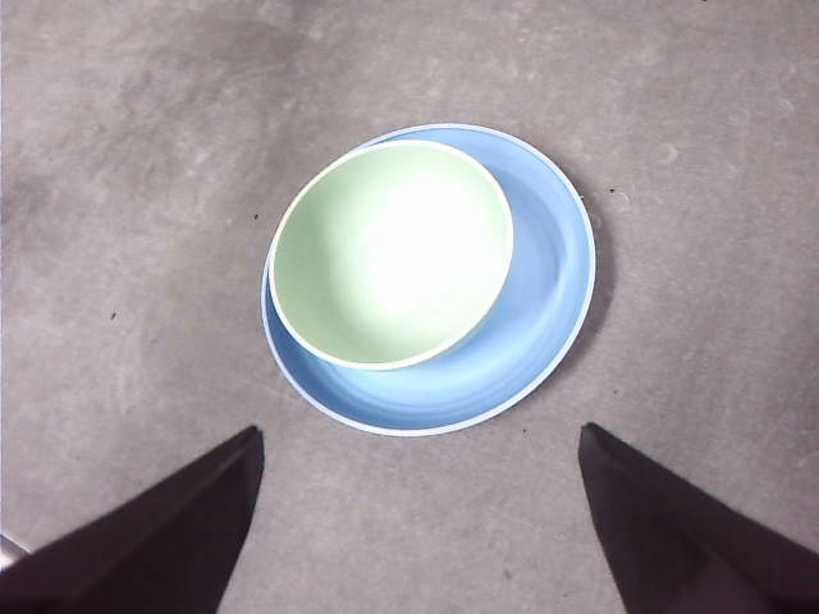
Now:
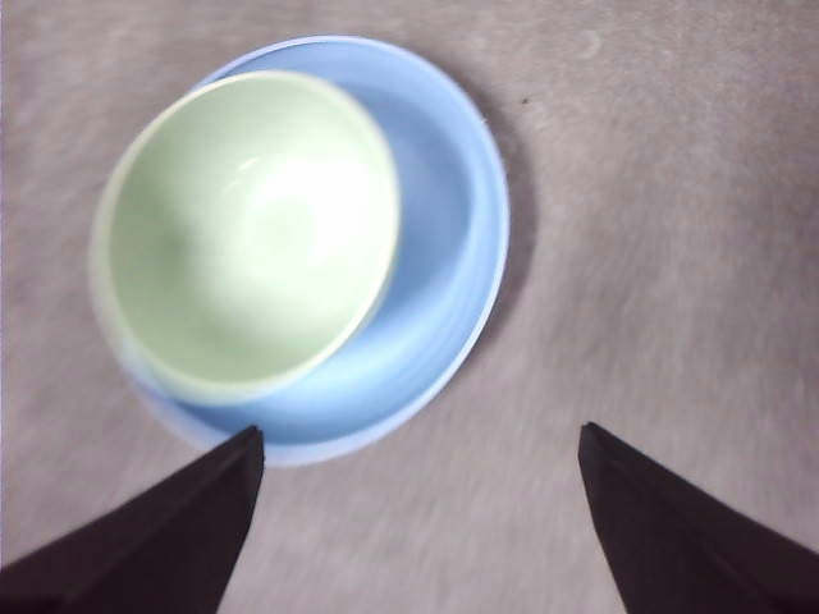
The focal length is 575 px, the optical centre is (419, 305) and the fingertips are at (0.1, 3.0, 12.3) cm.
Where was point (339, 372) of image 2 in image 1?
[432, 379]
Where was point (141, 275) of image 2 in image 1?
[293, 276]
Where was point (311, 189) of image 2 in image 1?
[431, 236]
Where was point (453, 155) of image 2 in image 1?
[550, 224]
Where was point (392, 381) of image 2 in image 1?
[480, 389]
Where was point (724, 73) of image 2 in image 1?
[777, 187]
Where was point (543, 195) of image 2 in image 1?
[621, 262]
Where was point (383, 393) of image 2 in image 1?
[471, 398]
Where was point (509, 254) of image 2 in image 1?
[591, 302]
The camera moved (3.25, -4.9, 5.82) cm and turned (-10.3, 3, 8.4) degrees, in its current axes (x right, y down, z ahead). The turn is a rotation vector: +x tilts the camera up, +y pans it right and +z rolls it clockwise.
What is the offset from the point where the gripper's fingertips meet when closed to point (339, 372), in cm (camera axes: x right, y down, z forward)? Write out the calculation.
In image 1: (432, 379)
Lens distortion: small
With the camera's turn undone = (432, 379) rotated by (10.3, -3, -8.4) degrees = (405, 275)
Disparity in y = 275 − 372 = -97 px
Pixels from centre = 275 − 305 = -30 px
Depth = (focal length × move down − pixels from centre × move ahead) ÷ disparity = (575 × (-4.9) − (-30) × 5.82) ÷ (-97) = (-2817.5 − (-174.6)) ÷ (-97) = -2642.9 ÷ (-97) = 27.2 cm
Right of the camera = (x − centre x) × depth ÷ focal length = (339 − 419) × 27.2 ÷ 575 = -3.8 cm
Down from the camera = (y − centre y) × depth ÷ focal length = (372 − 305) × 27.2 ÷ 575 = 3.2 cm
Offset = (right, down, depth) − fingertips = (-3.8, 3.2, 27.2) − (0.1, 3.0, 12.3) = (-3.9, 0.2, 14.9) cm
Between the fingers? no
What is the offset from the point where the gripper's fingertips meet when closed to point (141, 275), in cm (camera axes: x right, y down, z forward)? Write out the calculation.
In image 1: (293, 276)
Lens distortion: small
With the camera's turn undone = (293, 276) rotated by (10.3, -3, -8.4) degrees = (247, 191)
Disparity in x = 247 − 141 = 106 px
Pixels from centre = 247 − 419 = -172 px
Depth = (focal length × move right − pixels from centre × move ahead) ÷ disparity = (575 × 3.25 − (-172) × 5.82) ÷ 106 = (1868.75 − (-1001.04)) ÷ 106 = 2869.79 ÷ 106 = 27.1 cm
Right of the camera = (x − centre x) × depth ÷ focal length = (141 − 419) × 27.1 ÷ 575 = -13.1 cm
Down from the camera = (y − centre y) × depth ÷ focal length = (275 − 305) × 27.1 ÷ 575 = -1.4 cm
Offset = (right, down, depth) − fingertips = (-13.1, -1.4, 27.1) − (0.1, 3.0, 12.3) = (-13.2, -4.4, 14.8) cm
Between the fingers? no
